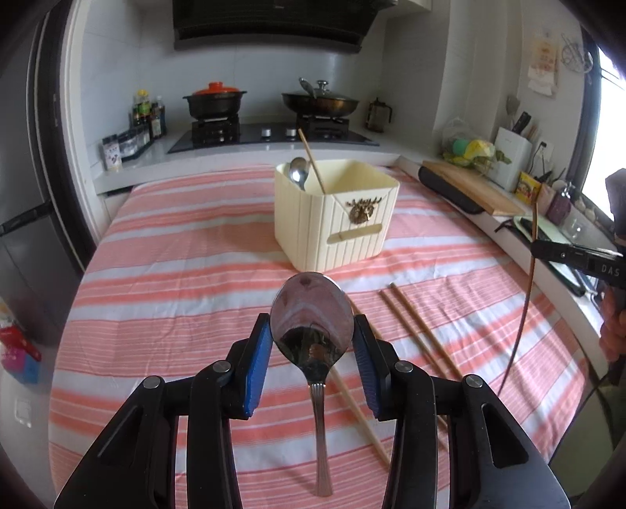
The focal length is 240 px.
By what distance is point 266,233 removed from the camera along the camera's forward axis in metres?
0.41

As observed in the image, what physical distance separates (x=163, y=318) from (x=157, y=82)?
3.818 feet

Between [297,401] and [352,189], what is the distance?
34.3 cm

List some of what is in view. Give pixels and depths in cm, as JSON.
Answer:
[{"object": "small polished metal spoon", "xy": [298, 172], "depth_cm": 35.8}, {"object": "large shiny steel spoon", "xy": [312, 317], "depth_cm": 10.9}, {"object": "pink-and-white striped cloth", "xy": [176, 251], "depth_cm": 35.5}, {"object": "cream-coloured ribbed plastic utensil holder", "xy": [337, 219], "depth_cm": 30.2}]

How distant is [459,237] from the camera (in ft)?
1.56

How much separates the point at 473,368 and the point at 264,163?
68.5cm

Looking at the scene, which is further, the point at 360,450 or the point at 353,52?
the point at 353,52

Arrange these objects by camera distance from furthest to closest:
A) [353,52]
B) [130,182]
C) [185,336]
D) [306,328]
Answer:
1. [353,52]
2. [130,182]
3. [185,336]
4. [306,328]

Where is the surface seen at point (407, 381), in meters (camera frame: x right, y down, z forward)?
(0.031, 0.040, 0.067)

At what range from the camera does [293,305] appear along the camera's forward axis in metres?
0.11

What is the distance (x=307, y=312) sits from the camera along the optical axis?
11.0 centimetres

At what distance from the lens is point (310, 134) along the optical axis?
845 mm

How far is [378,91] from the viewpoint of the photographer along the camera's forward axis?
3.569 ft

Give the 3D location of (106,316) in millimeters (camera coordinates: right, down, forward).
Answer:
(-285, 79, 240)

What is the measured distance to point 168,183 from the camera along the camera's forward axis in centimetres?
55.9

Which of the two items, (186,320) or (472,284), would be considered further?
(472,284)

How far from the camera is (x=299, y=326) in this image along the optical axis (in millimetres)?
107

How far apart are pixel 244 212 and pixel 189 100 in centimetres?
61.4
